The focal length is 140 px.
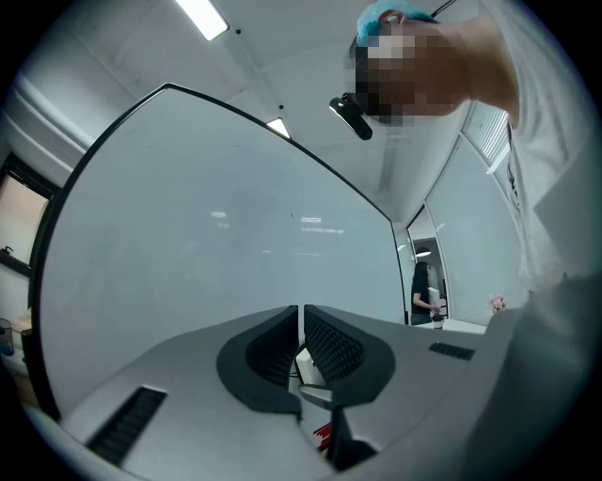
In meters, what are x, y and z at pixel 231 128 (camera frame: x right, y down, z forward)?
(-0.159, -0.256, 0.256)

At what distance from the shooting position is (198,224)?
18.3 centimetres

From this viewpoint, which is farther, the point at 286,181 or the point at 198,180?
the point at 286,181

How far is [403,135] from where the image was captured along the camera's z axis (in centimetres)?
159.1

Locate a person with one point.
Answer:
(421,287)

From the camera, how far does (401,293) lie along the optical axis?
2.191 feet

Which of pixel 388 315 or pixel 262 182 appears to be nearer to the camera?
pixel 262 182

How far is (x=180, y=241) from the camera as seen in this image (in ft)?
0.527

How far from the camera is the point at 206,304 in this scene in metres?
0.163

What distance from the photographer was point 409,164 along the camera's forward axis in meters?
1.759

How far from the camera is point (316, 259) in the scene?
0.316 meters

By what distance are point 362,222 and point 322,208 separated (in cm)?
24.0

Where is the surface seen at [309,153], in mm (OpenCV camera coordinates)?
(27, -286, 427)

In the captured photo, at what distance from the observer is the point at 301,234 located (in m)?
0.307

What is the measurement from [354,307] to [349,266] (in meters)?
0.119

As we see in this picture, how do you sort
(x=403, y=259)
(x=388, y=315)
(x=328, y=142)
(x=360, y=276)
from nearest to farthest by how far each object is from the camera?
(x=360, y=276), (x=388, y=315), (x=328, y=142), (x=403, y=259)

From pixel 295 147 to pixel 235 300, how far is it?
429 mm

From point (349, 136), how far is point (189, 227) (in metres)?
2.470
